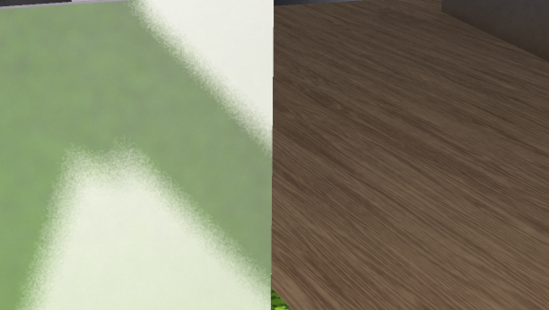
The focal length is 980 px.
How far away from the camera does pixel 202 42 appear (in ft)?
1.934

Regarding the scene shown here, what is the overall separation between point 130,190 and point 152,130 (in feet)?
0.129

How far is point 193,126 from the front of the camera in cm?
60.3

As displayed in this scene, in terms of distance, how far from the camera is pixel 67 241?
589 millimetres

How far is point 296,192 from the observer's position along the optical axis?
115.00 inches

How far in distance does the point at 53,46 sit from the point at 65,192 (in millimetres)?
88

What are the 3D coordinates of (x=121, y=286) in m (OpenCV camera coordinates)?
(-0.096, 0.082, 0.614)

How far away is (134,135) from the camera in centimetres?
58.8

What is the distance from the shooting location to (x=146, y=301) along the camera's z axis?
0.625 m

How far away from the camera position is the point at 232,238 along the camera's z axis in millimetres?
639

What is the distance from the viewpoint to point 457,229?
104.76 inches

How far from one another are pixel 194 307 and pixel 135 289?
1.76 inches

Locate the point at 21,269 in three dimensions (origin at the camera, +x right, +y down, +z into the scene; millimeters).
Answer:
(-150, 68, 582)

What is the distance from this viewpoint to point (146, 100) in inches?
23.03

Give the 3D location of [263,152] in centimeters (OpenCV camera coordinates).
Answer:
(-0.7, -0.1, 63.0)
